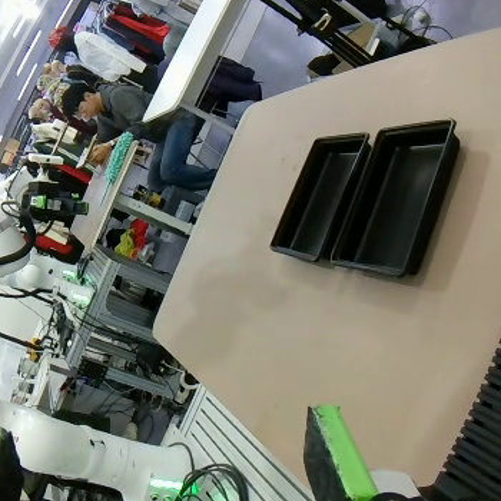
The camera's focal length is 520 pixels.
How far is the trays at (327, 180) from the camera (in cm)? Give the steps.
True span ≈ 19.3 cm
Opposite edges: (296, 257), (346, 135)
Apparent span = √((346 − 296)² + (257 − 135)²) = 132 px
Depth = focal length × true span / apparent span = 520 × 19.3 / 132 = 76.0 cm
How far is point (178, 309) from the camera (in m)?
1.104
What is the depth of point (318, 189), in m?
0.761
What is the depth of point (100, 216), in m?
2.563
